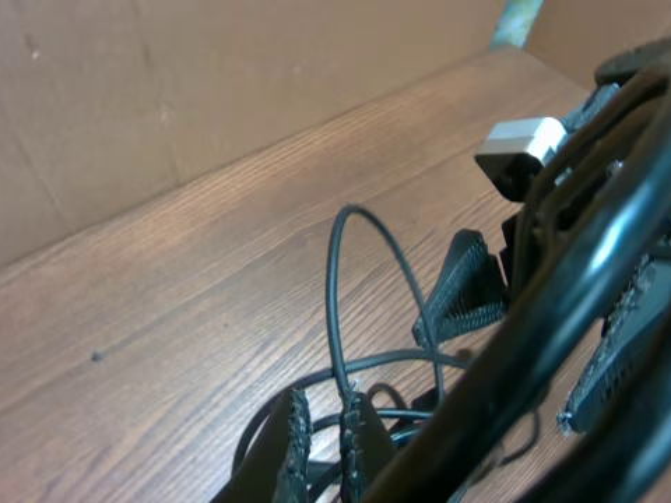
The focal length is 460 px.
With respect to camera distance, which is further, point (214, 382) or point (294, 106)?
point (294, 106)

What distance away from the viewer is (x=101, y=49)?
431 millimetres

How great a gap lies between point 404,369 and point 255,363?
16.2 cm

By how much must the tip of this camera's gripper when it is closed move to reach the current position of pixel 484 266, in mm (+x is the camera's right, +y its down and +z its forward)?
(95, -25, 191)

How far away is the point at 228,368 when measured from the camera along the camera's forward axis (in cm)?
47.8

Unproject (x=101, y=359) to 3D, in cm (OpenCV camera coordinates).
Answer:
(-24.3, 11.2, 46.8)

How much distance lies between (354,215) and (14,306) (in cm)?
41.1

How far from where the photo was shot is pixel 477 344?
0.522m

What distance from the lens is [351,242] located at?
0.590m

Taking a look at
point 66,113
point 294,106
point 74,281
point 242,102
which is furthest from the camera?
point 294,106

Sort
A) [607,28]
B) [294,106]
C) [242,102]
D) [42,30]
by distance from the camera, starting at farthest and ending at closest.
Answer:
[607,28], [294,106], [242,102], [42,30]

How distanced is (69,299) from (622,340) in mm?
522

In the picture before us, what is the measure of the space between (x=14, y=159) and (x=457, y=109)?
643mm

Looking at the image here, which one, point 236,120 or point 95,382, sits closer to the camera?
point 95,382

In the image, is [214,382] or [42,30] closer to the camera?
[42,30]

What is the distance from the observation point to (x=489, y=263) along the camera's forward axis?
0.288m

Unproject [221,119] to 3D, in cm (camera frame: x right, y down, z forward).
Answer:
(-14.6, -17.0, 58.3)

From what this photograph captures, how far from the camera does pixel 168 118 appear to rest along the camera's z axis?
530 mm

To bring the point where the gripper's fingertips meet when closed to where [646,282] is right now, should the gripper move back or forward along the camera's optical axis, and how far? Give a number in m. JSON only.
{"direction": "forward", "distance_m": 0.094}

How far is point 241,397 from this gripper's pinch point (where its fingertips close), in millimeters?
396

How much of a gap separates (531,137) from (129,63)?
408mm

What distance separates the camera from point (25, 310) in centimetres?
48.9

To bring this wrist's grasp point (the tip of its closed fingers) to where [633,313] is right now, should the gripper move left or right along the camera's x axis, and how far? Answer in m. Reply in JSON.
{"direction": "right", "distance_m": 0.125}

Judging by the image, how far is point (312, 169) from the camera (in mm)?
659

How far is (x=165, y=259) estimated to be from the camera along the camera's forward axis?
546 mm

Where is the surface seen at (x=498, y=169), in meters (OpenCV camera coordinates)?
(0.086, -0.043, 0.241)

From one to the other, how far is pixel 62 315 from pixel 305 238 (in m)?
0.289
